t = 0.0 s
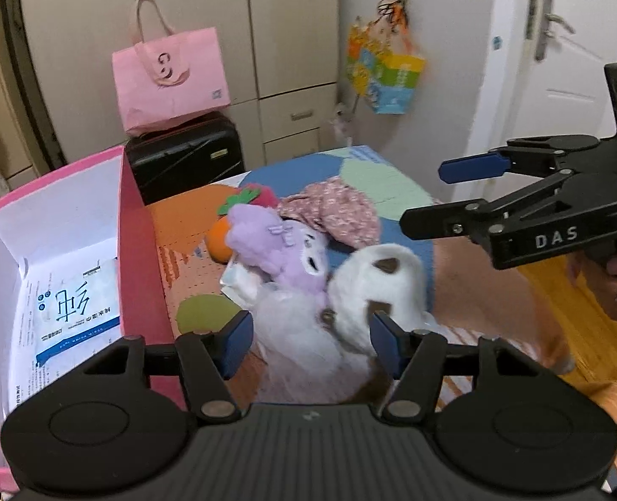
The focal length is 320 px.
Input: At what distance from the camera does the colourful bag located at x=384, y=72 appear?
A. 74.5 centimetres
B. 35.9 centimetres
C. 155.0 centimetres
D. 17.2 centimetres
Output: A
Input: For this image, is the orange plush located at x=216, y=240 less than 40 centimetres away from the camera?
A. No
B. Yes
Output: B
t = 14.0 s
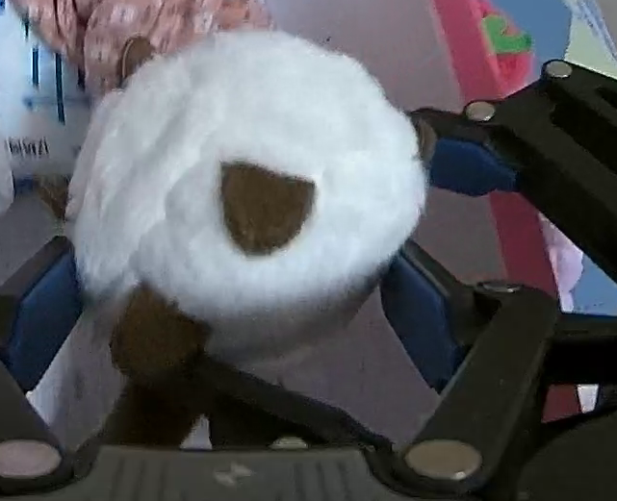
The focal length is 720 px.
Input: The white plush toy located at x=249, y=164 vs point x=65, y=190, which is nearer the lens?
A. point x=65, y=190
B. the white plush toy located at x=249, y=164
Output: B
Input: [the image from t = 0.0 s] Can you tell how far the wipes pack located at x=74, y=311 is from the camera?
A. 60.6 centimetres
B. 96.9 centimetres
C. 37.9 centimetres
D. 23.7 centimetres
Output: D
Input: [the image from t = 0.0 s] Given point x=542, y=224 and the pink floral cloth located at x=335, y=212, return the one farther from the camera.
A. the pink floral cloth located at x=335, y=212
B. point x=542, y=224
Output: A
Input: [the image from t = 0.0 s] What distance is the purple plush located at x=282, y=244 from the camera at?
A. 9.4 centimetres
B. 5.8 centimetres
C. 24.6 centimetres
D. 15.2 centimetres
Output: C
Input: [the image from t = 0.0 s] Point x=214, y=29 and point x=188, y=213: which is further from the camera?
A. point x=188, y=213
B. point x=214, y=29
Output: B
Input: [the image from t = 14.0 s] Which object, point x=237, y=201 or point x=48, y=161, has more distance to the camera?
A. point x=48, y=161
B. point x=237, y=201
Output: A
